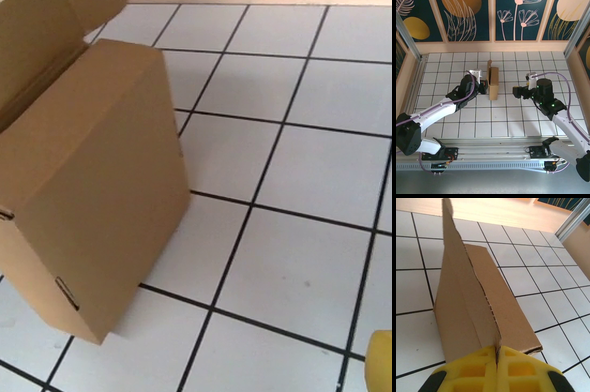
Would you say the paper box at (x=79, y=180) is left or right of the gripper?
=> Left
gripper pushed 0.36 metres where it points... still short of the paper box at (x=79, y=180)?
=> No
